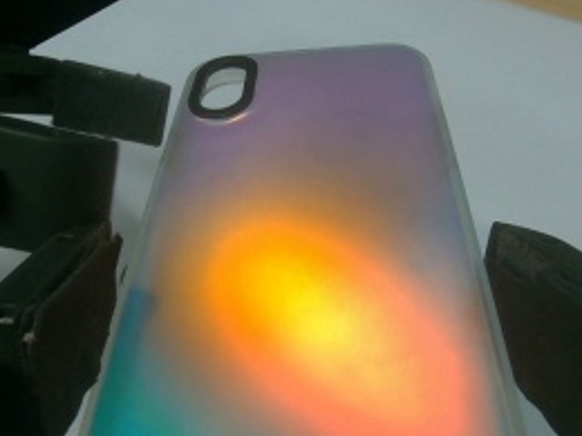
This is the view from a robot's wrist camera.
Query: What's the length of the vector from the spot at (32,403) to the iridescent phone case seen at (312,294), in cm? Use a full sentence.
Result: As the crow flies, the spot at (32,403) to the iridescent phone case seen at (312,294) is 4.5 centimetres.
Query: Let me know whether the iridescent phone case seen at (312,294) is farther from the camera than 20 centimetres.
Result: No
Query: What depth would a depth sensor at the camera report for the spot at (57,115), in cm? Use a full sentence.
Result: In this image, the depth of the spot at (57,115) is roughly 16.2 centimetres.
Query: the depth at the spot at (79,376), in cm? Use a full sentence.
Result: The spot at (79,376) lies at roughly 7.4 centimetres from the camera.
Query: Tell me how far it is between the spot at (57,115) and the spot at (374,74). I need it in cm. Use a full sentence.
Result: distance from the spot at (57,115) to the spot at (374,74) is roughly 10.8 centimetres
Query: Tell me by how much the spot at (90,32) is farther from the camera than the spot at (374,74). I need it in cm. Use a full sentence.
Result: The spot at (90,32) is more remote from the camera than the spot at (374,74) by 25.3 centimetres.
